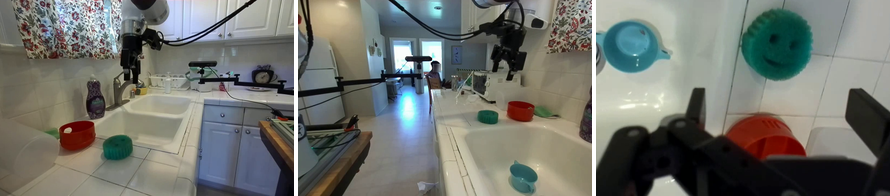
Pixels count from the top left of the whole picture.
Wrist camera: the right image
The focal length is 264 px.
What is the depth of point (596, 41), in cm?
45.5
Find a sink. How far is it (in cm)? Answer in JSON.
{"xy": [640, 104], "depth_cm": 57.8}
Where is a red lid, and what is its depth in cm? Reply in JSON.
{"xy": [759, 133], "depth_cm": 37.2}
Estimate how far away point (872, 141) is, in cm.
13.3
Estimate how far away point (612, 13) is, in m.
0.505
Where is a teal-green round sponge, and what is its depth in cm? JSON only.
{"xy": [779, 44], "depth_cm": 35.5}
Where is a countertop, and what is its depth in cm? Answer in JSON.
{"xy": [871, 31], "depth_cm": 43.5}
